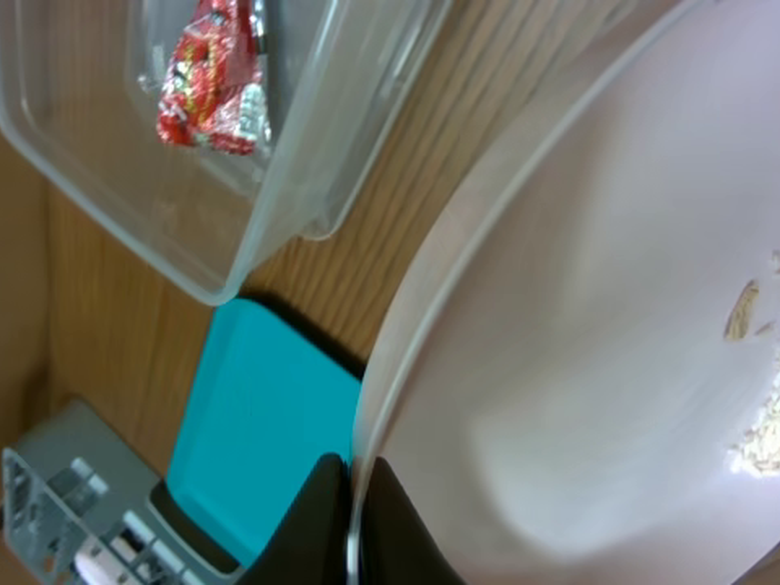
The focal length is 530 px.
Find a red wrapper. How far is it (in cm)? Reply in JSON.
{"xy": [213, 95], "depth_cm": 30.1}
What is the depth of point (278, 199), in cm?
23.8
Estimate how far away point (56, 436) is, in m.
0.68
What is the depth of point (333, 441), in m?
0.46
